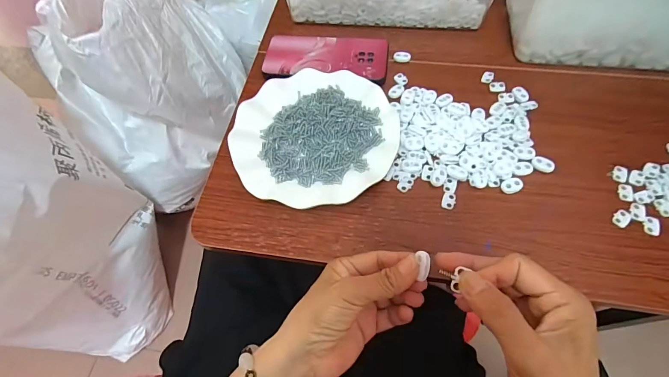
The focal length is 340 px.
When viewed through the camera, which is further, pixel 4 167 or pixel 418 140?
pixel 4 167

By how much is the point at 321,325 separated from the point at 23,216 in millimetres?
459

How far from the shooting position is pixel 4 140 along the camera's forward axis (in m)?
0.462

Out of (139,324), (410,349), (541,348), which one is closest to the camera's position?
(541,348)

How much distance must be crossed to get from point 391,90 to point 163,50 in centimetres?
42.3

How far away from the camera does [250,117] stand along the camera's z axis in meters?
0.400

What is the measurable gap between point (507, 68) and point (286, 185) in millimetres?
323

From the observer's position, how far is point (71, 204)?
21.03 inches

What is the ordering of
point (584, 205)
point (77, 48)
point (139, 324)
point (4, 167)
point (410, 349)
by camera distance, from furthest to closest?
point (139, 324) → point (77, 48) → point (4, 167) → point (410, 349) → point (584, 205)

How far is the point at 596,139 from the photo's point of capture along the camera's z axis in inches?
15.03

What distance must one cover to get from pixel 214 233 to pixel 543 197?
1.116 feet

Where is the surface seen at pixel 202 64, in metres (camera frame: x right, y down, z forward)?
(-0.259, -0.244, 0.666)

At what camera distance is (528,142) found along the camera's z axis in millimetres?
376

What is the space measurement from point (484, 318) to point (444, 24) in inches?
16.27

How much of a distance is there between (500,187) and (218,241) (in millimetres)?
298

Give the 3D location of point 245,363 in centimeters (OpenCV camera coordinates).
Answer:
(-6.4, 12.7, 24.5)

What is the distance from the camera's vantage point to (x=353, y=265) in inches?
11.36

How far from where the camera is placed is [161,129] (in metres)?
0.672

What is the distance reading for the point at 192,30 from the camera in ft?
2.202

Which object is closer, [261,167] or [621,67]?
[261,167]

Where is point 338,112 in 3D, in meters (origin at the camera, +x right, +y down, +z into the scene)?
(0.004, -0.090, 0.399)

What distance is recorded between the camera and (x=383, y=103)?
1.306 feet

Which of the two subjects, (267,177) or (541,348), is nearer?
(541,348)
